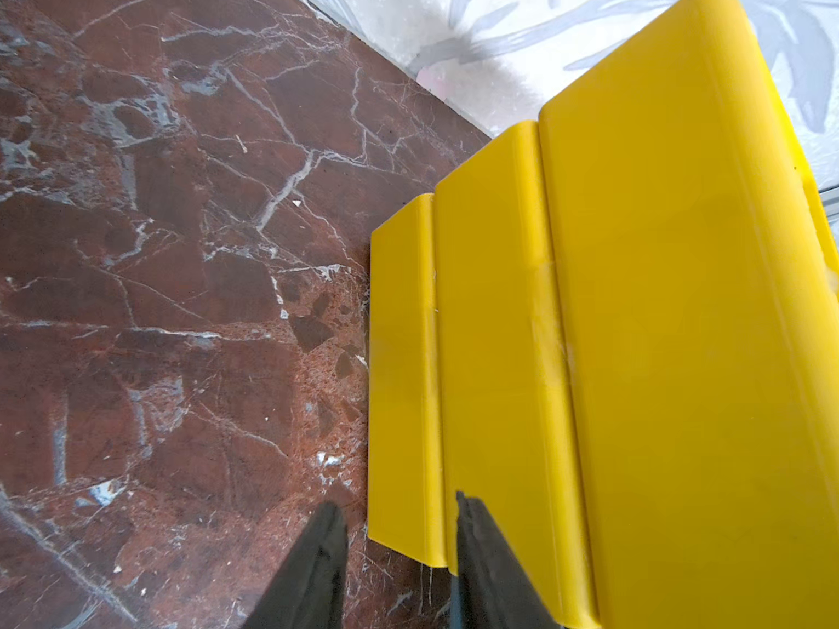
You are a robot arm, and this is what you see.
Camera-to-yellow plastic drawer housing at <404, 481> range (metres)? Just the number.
0.212
